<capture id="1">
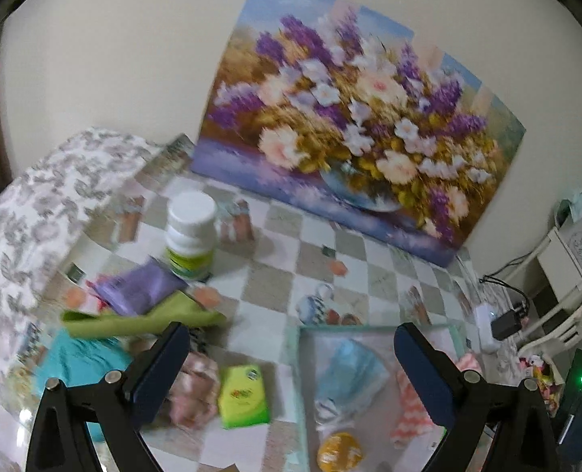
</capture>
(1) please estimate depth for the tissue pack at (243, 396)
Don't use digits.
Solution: one hundred ninety-five millimetres
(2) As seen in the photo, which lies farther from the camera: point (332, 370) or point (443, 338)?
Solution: point (443, 338)
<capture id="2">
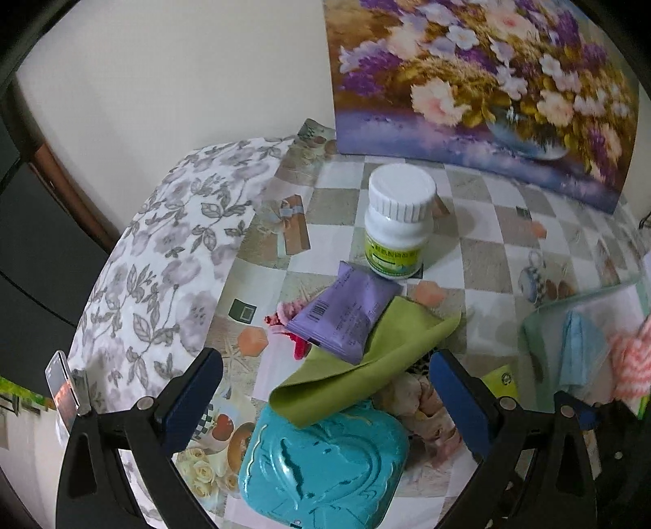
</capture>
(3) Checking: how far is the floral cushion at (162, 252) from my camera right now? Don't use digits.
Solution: three hundred fifteen millimetres
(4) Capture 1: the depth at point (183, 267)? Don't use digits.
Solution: two hundred sixty millimetres
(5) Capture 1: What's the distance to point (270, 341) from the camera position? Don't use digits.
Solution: two hundred sixty-nine millimetres
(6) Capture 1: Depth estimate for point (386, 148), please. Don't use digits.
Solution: three hundred eighty-seven millimetres
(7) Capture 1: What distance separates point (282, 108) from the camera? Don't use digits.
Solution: three hundred sixty-eight millimetres
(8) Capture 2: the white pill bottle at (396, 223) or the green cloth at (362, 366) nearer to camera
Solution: the green cloth
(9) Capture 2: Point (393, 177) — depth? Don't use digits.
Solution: one hundred sixty-eight millimetres
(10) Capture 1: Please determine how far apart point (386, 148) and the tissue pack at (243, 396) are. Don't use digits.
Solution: four hundred seventeen millimetres
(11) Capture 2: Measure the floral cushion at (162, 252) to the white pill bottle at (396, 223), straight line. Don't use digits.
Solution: three hundred twenty-six millimetres
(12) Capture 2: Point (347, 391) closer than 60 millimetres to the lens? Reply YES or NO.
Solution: NO
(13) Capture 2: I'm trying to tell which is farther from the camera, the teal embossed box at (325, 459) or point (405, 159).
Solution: point (405, 159)
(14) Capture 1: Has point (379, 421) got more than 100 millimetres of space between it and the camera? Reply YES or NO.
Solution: YES
